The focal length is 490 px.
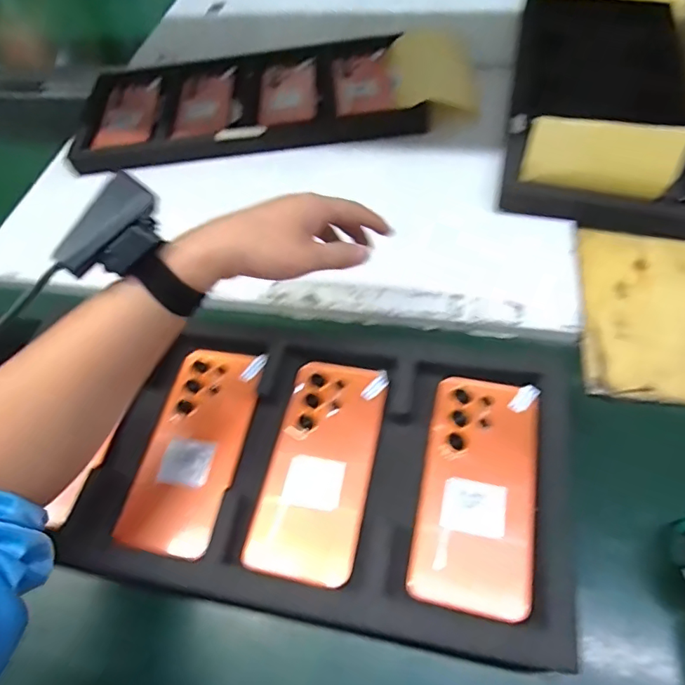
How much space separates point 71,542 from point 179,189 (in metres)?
0.431

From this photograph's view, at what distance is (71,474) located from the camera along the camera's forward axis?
1.069 feet

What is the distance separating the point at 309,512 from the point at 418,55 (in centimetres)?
66.3

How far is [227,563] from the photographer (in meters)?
0.348

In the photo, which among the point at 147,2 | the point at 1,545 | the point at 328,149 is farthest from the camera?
the point at 147,2

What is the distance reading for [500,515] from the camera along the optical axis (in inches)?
13.80

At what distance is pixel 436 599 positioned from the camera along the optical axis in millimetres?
328

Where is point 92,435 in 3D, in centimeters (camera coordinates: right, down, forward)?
(-16.8, 6.2, 32.6)

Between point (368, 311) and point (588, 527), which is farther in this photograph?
point (368, 311)

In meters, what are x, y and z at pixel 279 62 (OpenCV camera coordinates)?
(-0.097, -0.432, 0.748)

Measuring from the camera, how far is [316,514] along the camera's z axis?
0.364 m

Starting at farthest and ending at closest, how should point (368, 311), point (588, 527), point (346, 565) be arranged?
point (368, 311) > point (588, 527) > point (346, 565)

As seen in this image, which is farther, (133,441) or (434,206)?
(434,206)

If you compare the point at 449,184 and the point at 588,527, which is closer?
the point at 588,527

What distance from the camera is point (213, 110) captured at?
2.269ft

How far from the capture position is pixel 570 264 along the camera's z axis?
1.650 feet

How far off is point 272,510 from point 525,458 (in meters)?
0.197

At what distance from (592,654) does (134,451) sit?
15.04 inches

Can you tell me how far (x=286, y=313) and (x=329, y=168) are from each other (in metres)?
0.221

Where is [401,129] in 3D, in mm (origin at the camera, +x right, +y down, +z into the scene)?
(77, -280, 637)

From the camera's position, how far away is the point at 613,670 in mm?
337

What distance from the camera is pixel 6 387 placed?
0.292 metres

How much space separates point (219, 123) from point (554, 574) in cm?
65.7
